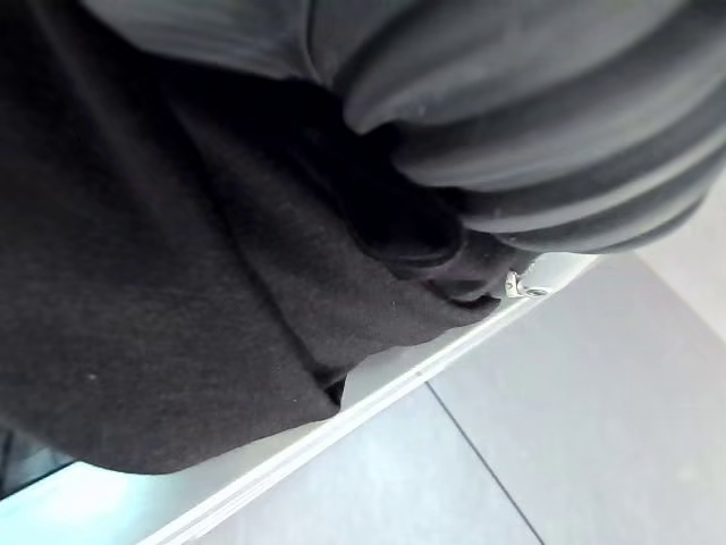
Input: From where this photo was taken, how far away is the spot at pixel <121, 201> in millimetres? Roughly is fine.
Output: 51 mm or so.
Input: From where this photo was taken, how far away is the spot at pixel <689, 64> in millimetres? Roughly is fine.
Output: 36 mm or so.
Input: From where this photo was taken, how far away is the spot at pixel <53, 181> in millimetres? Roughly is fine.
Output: 46 mm or so.
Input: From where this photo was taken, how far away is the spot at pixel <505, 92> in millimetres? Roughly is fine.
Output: 42 mm or so.
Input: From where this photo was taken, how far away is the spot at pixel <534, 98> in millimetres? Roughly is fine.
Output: 41 mm or so.
